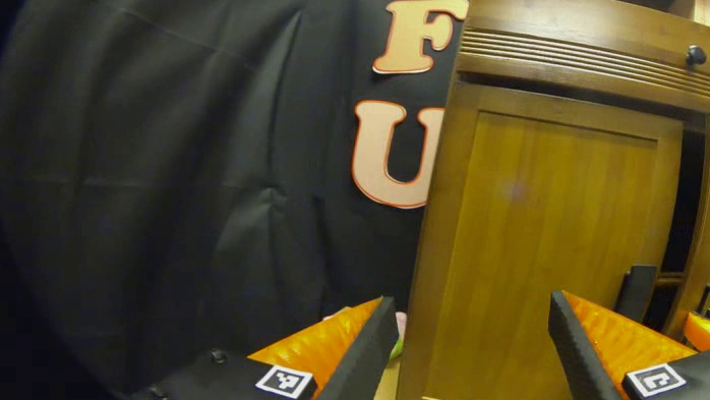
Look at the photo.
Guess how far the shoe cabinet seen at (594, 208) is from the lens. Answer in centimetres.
27.7
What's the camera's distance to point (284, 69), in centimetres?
95.7
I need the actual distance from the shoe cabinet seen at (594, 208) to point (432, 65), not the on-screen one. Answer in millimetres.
706
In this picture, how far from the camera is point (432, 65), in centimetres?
82.2
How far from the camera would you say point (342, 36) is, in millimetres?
967
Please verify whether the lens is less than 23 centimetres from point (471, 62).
no
